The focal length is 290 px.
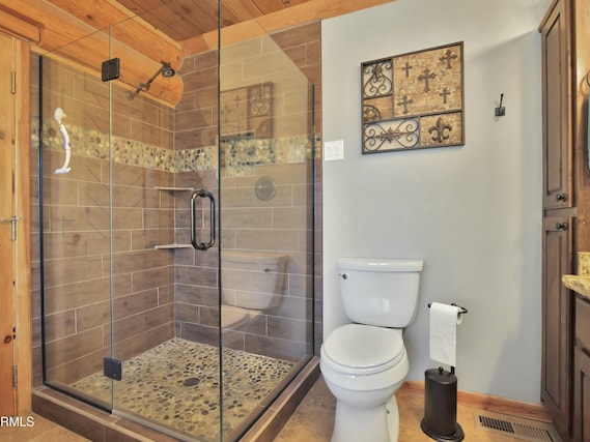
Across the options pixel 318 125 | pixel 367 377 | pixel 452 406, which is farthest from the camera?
pixel 318 125

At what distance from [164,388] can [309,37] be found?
245 cm

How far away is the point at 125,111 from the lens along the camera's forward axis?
206cm

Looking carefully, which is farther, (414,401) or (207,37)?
(207,37)

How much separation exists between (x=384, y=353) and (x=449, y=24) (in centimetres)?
181

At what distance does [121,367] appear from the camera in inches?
64.4

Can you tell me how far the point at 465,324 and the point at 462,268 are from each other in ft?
1.03

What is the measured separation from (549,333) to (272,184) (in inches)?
66.2

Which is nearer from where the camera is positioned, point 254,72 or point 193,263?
point 254,72

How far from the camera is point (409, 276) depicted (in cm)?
161

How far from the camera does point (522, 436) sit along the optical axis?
139cm

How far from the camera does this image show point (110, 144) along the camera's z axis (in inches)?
78.7

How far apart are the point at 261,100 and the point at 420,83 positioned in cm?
99

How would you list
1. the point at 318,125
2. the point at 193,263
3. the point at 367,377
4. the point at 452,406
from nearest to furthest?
the point at 367,377 < the point at 452,406 < the point at 318,125 < the point at 193,263

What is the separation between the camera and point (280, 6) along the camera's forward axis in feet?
6.90

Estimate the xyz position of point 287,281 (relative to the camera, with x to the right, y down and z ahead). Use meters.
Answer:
(-0.05, 0.41, 1.98)

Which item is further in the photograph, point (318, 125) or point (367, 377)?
point (318, 125)

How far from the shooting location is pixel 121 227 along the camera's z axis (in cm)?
209

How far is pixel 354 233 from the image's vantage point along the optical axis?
1878 mm

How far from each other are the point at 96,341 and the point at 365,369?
1721mm

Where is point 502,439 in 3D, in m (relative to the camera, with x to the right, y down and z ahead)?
(0.96, 1.02, 1.38)

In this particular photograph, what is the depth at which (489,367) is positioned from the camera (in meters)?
1.62

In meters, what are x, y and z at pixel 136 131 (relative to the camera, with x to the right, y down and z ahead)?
(-1.19, -0.67, 2.18)
